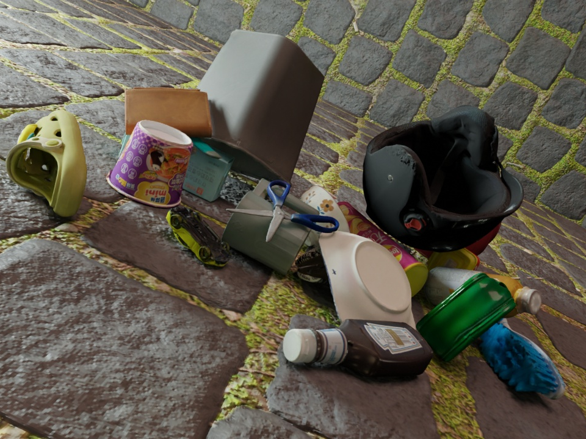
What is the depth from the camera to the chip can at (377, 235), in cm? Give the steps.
Edges: (338, 201), (422, 287)
Real span across the view ≈ 20.5 cm
Apparent span = sqrt((422 - 338)^2 + (287 - 201)^2) = 120 px
Focal length ≈ 560 px
Distance from the camera = focal length * real span / apparent span = 560 * 20.5 / 120 = 95.7 cm
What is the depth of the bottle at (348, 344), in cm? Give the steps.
Edges: (282, 343), (433, 354)
Real span across the view ≈ 17.7 cm
Apparent span = sqrt((433 - 282)^2 + (354 - 343)^2) = 151 px
Distance from the camera = focal length * real span / apparent span = 560 * 17.7 / 151 = 65.6 cm
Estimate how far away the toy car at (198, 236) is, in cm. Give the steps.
Edges: (171, 208), (223, 266)
Real span across the view ≈ 10.3 cm
Apparent span = sqrt((223 - 171)^2 + (266 - 208)^2) = 78 px
Distance from the camera = focal length * real span / apparent span = 560 * 10.3 / 78 = 73.9 cm
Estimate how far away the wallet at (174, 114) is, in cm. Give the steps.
Edges: (124, 110), (210, 113)
Real span across the view ≈ 13.7 cm
Apparent span = sqrt((210 - 124)^2 + (113 - 110)^2) = 86 px
Distance from the camera = focal length * real span / apparent span = 560 * 13.7 / 86 = 89.2 cm
